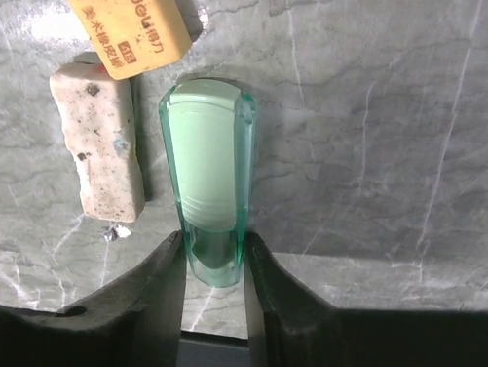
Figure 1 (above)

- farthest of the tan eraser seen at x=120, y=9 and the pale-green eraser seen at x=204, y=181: The pale-green eraser
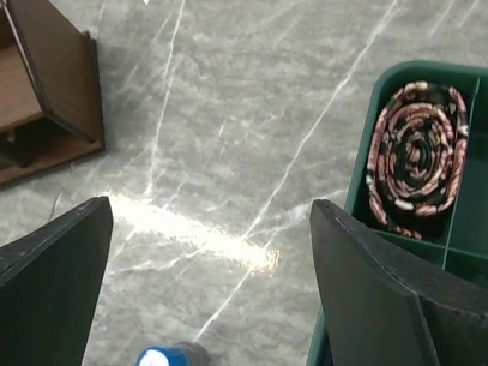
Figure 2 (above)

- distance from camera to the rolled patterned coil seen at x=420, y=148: 14 in
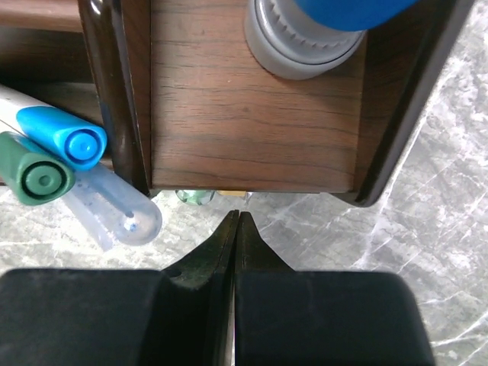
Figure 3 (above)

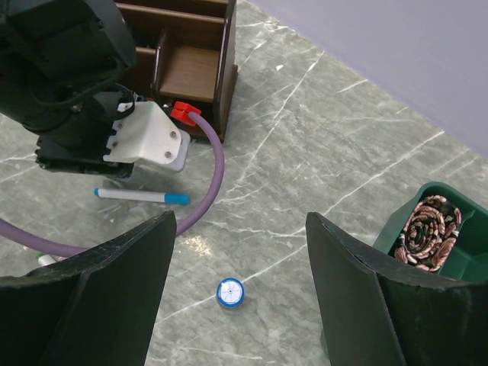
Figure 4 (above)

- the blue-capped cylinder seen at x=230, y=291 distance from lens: 12 in
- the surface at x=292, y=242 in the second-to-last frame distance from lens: 8 in
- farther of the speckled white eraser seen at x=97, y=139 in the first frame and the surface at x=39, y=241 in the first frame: The surface at x=39, y=241 in the first frame
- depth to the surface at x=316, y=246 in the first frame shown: 6 in
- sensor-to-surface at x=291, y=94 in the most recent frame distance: 19 in
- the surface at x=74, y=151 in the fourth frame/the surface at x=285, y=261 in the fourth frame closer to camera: The surface at x=74, y=151 in the fourth frame
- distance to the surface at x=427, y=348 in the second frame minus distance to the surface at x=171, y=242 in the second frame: -14 in
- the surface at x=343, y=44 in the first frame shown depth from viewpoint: 4 in
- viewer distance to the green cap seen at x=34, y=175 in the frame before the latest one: 3 in
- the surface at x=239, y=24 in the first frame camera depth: 4 in
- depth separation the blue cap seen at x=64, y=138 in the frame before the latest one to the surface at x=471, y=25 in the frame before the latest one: 5 in
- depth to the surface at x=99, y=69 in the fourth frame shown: 8 in
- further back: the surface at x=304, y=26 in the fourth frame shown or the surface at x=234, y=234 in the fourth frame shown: The surface at x=304, y=26 in the fourth frame shown
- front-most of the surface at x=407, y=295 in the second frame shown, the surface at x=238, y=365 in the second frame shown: The surface at x=407, y=295 in the second frame shown
